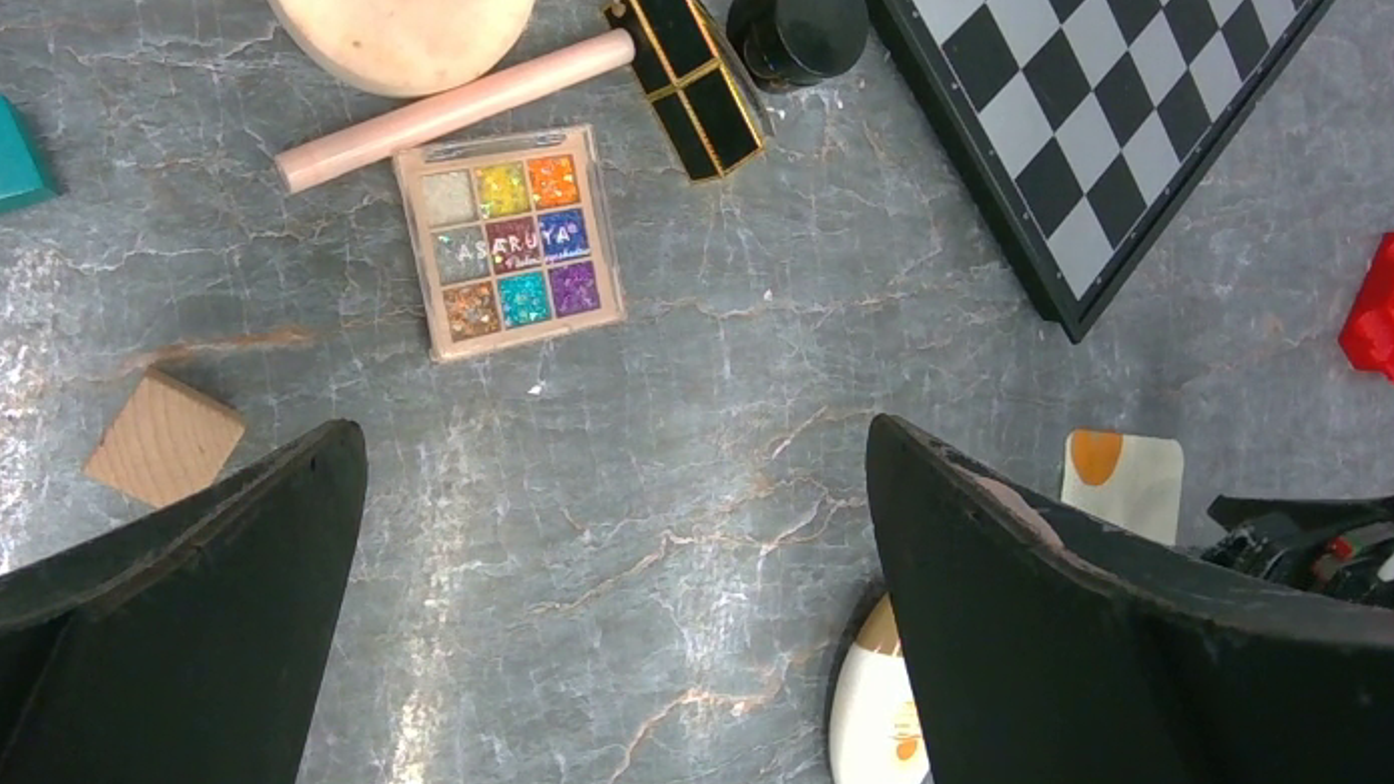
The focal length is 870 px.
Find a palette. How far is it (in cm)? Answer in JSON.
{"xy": [500, 193], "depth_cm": 29.7}
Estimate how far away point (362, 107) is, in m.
0.280
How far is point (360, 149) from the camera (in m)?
0.270
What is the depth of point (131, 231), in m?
0.252
